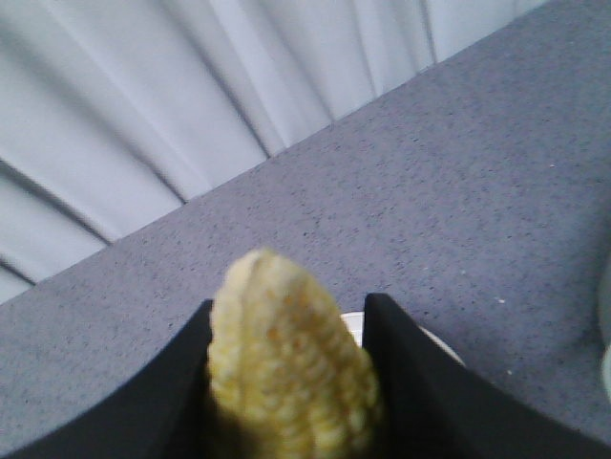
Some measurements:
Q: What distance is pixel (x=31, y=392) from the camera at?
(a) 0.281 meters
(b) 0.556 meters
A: (b) 0.556 meters
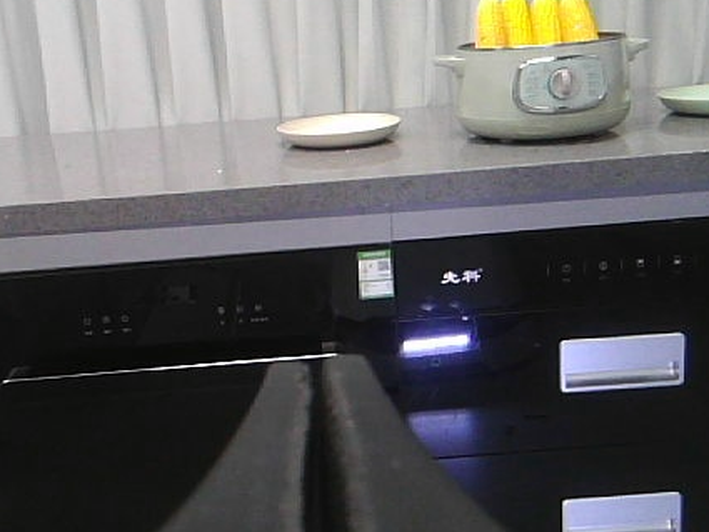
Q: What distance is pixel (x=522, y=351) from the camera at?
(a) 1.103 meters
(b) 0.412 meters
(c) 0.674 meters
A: (a) 1.103 meters
